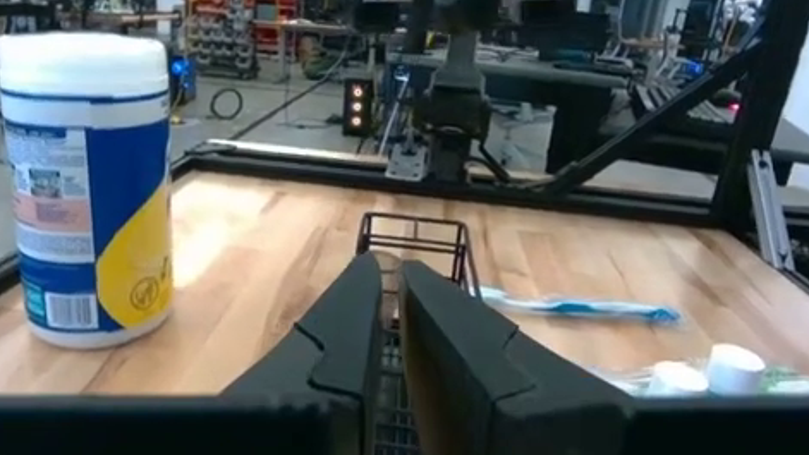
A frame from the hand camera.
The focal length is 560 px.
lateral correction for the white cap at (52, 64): Left 186 millimetres.
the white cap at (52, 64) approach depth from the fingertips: 247 millimetres.
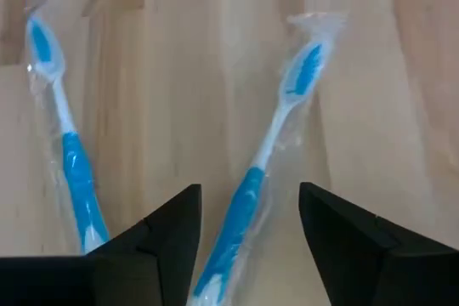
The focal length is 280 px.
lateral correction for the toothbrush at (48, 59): Left 107 millimetres.
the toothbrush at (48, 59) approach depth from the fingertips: 58 millimetres.
